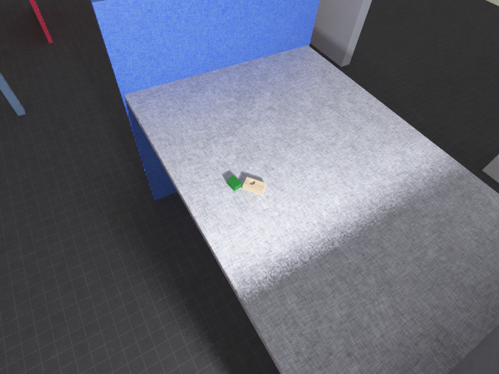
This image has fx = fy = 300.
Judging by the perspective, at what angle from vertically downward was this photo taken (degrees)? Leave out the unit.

37

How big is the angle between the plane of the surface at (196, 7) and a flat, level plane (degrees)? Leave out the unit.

90

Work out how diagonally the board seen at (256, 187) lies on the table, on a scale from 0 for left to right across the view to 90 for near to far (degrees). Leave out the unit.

21

